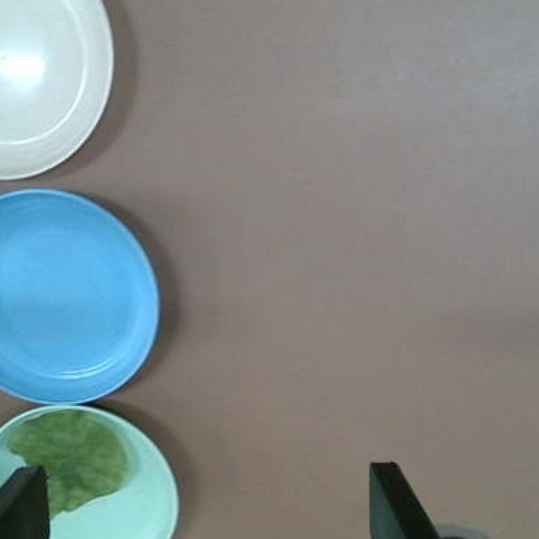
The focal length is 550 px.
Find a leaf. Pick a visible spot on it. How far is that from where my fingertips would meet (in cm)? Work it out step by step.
Where the fingertips would meet: at (210, 471), depth ≈ 16.4 cm
Leaf: at (81, 454), depth ≈ 53.1 cm
Forward = object depth − fingertip depth = 53.1 − 16.4 = 36.7 cm
Right of the fingertips ≈ -15.0 cm
Down from the fingertips ≈ 11.8 cm
Distance = √(forward² + right² + down²) = √(36.7² + (-15.0)² + 11.8²) = 41.4 cm
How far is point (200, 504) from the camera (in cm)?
55.1
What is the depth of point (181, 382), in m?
0.52
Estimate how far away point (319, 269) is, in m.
0.49
